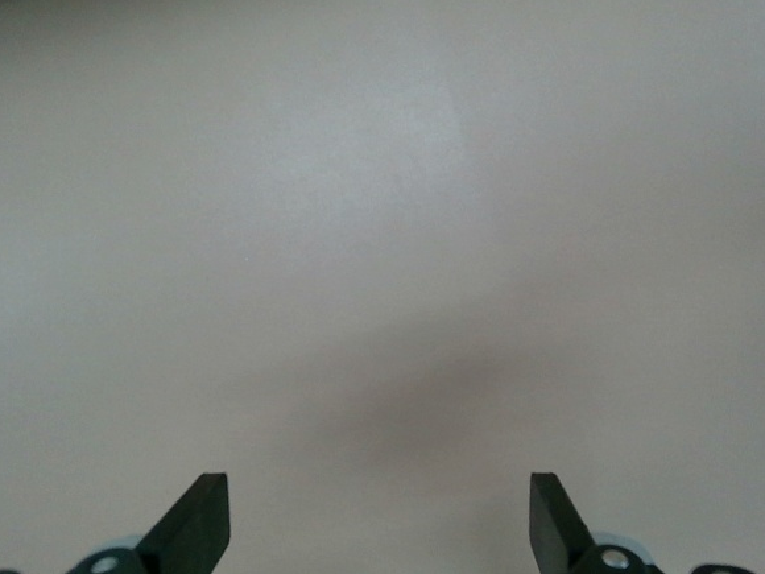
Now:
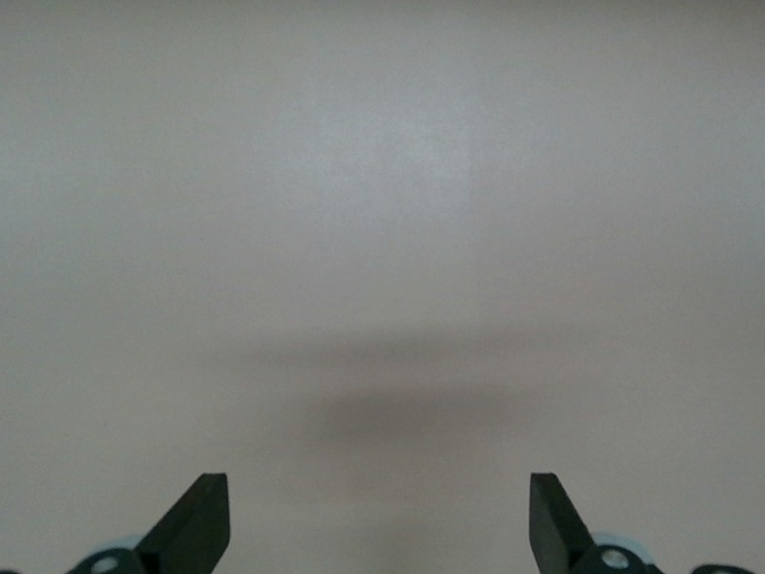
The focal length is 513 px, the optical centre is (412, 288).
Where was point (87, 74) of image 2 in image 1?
[43, 144]
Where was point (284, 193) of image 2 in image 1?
[277, 206]
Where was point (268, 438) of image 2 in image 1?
[333, 460]
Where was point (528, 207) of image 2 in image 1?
[530, 148]
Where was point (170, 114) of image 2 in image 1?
[138, 160]
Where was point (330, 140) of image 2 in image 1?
[308, 138]
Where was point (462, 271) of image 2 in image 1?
[481, 233]
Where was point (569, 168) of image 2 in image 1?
[561, 94]
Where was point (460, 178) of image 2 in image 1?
[452, 138]
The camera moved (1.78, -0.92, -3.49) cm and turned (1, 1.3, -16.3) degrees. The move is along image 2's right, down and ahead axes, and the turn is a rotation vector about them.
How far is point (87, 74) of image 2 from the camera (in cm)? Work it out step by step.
Same point in image 1: (43, 144)
Lens distortion: small
Corrected for the turn = (43, 144) rotated by (-1, -1.3, 16.3) degrees = (83, 51)
Parallax in y = 51 − 74 = -23 px
Pixels from centre = 51 − 288 = -237 px
Depth = (focal length × move down − pixels from centre × move ahead) ÷ parallax = (513 × (-0.92) − (-237) × (-3.49)) ÷ (-23) = (-471.96 − 827.13) ÷ (-23) = -1299.09 ÷ (-23) = 56.5 cm
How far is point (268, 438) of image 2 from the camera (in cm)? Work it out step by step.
Same point in image 1: (333, 460)
Lens distortion: small
Corrected for the turn = (333, 460) rotated by (-1, -1.3, 16.3) degrees = (274, 440)
Parallax in x = 274 − 268 = 6 px, too small to triangulate
Depth ≈ 63.0 cm
